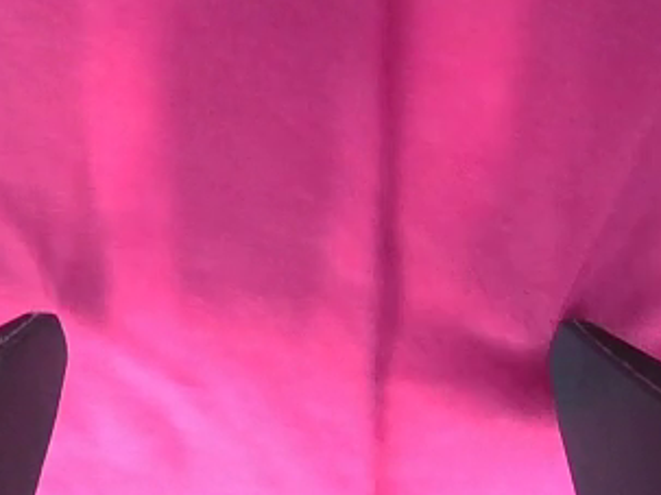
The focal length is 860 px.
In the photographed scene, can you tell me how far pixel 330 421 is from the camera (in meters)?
0.161

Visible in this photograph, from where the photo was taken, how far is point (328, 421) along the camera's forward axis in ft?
0.529

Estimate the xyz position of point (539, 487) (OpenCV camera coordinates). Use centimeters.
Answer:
(4.1, 4.7, 17.0)

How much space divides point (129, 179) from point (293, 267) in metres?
0.030

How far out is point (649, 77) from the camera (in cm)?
11.9

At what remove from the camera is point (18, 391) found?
0.420ft

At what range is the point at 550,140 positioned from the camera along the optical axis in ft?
0.412

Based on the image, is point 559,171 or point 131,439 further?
point 131,439

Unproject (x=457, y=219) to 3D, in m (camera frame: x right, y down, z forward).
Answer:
(0.020, -0.004, 0.135)

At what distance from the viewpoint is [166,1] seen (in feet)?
0.394

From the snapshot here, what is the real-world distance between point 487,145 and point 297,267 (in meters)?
0.037

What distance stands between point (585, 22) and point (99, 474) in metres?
0.127

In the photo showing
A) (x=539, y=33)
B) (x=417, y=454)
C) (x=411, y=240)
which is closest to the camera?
(x=539, y=33)

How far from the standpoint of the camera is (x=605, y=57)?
11.8cm

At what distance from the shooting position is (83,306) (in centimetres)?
15.3

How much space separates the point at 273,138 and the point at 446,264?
3.5 centimetres

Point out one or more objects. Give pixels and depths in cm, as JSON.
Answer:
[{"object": "red t-shirt", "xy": [337, 107], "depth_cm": 12.7}]

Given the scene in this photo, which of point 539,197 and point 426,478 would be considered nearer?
point 539,197
